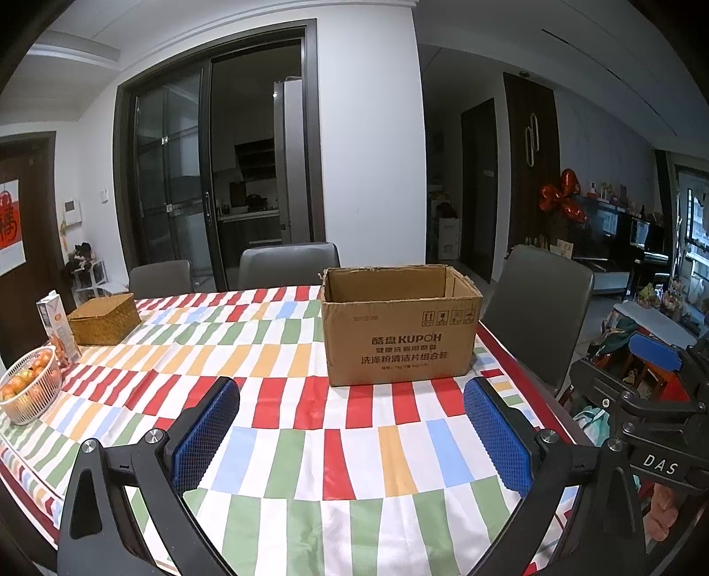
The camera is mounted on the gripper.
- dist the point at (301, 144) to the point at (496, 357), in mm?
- My estimate is 1550 mm.
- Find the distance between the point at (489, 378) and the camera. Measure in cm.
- It's roughly 41.2 cm from the lens.
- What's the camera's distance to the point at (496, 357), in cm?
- Looks like 46.3 cm.
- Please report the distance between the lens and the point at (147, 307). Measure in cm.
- Roughly 76.7 cm.
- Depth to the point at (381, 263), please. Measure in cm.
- The camera is 164.0 cm from the point at (381, 263).
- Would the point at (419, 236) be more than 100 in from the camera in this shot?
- no
